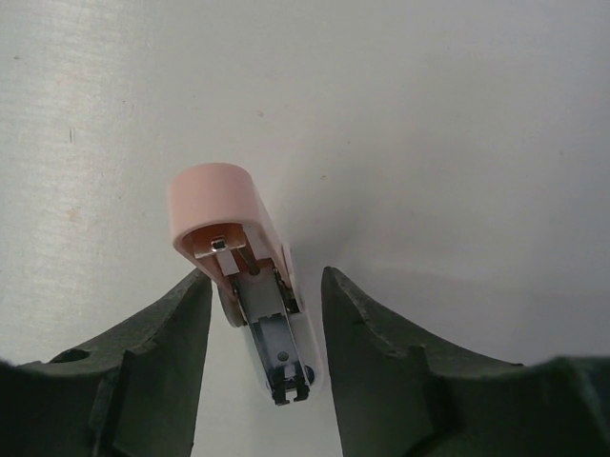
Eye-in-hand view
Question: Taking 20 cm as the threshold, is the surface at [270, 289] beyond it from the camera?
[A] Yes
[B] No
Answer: B

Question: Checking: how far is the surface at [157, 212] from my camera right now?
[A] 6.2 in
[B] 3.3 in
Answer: A

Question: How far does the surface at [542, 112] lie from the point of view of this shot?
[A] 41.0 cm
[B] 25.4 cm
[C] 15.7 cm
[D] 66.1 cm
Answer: C

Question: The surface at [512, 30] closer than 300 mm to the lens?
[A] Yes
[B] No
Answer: A

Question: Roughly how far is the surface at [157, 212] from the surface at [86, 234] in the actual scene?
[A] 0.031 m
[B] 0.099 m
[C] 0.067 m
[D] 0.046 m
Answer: A

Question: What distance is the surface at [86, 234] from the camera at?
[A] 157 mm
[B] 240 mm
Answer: A

